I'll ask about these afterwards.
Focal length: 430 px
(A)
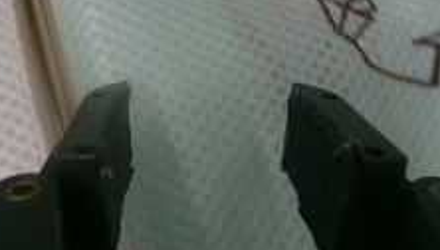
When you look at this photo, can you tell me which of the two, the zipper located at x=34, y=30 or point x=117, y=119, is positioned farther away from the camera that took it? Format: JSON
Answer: {"estimate": "zipper located at x=34, y=30"}
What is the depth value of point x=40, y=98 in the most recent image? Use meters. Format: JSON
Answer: {"estimate_m": 0.137}
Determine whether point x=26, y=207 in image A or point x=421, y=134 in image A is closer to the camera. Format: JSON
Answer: {"estimate": "point x=26, y=207 in image A"}
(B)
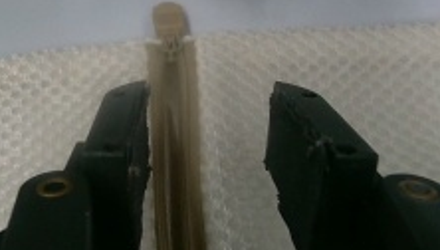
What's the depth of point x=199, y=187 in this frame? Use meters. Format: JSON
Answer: {"estimate_m": 0.131}
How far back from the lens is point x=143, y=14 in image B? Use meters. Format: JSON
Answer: {"estimate_m": 0.148}
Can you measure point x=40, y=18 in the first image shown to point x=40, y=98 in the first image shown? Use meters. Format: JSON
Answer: {"estimate_m": 0.028}
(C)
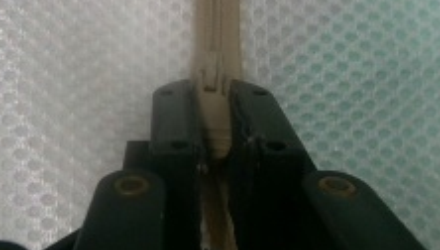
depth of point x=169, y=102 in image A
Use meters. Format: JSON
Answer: {"estimate_m": 0.142}
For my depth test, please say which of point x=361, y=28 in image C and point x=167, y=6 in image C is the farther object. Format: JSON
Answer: {"estimate": "point x=361, y=28 in image C"}
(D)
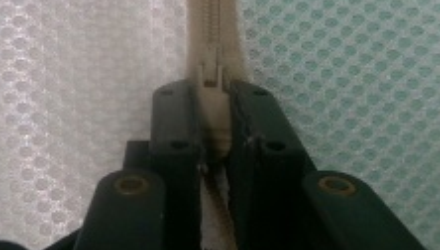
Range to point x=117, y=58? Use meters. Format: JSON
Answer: {"estimate_m": 0.118}
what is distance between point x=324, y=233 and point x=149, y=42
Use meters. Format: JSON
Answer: {"estimate_m": 0.068}
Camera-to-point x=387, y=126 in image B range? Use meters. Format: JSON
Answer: {"estimate_m": 0.143}
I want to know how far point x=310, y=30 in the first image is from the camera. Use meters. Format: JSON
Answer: {"estimate_m": 0.153}
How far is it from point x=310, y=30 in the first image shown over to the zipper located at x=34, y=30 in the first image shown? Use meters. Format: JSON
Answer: {"estimate_m": 0.096}
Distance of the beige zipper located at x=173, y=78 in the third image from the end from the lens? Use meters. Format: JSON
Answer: {"estimate_m": 0.140}
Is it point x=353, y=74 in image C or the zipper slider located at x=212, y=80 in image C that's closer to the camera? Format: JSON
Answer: {"estimate": "zipper slider located at x=212, y=80 in image C"}
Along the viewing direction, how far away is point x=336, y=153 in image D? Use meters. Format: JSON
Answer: {"estimate_m": 0.124}
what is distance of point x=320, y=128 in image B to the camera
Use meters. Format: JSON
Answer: {"estimate_m": 0.083}
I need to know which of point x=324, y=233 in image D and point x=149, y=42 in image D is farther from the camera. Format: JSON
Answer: {"estimate": "point x=149, y=42 in image D"}
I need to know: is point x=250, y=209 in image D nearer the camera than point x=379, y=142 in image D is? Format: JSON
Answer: {"estimate": true}
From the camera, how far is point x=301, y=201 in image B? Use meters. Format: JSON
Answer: {"estimate_m": 0.085}
